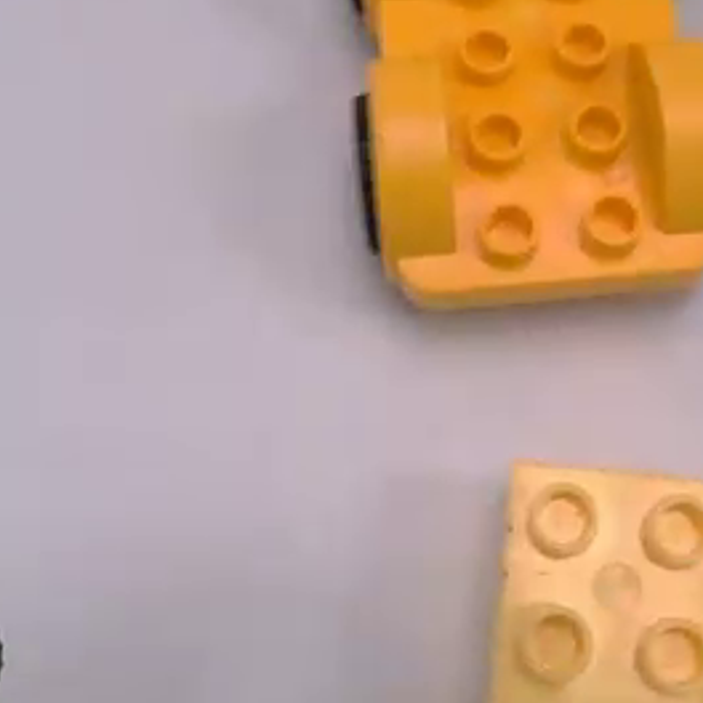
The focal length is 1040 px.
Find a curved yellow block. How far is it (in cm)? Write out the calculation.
Position in the image: (683, 107)
Edge pixels: (673, 44), (696, 229)
Apparent size = √((696 − 673)² + (229 − 44)²) = 186 px
True size ≈ 2.9 cm
Depth = focal length × true size / apparent size = 1040 × 2.9 / 186 = 16.2 cm
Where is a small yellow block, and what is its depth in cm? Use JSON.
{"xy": [611, 664], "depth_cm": 13.5}
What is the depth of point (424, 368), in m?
0.172
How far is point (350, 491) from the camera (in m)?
0.163
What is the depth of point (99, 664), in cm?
15.2
